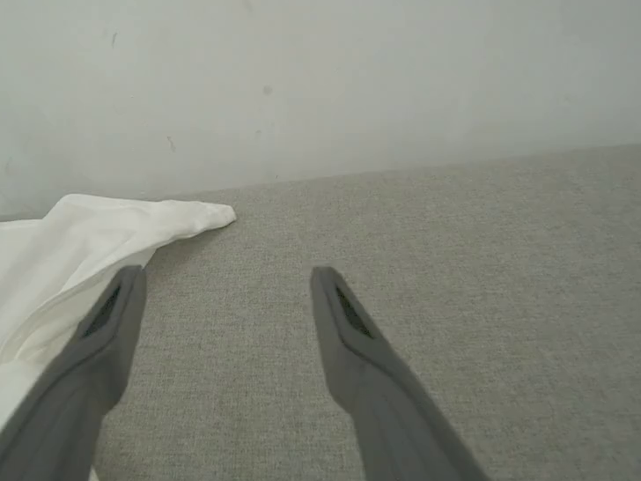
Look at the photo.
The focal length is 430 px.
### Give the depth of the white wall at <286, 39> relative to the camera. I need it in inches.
Its depth is about 17.4 inches.

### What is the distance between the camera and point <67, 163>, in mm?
498 millimeters.

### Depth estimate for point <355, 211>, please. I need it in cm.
33.2 centimeters.

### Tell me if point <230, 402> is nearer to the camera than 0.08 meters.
no

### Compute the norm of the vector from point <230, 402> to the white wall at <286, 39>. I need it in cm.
My estimate is 37.0 centimeters.

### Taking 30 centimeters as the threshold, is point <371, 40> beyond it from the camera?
yes

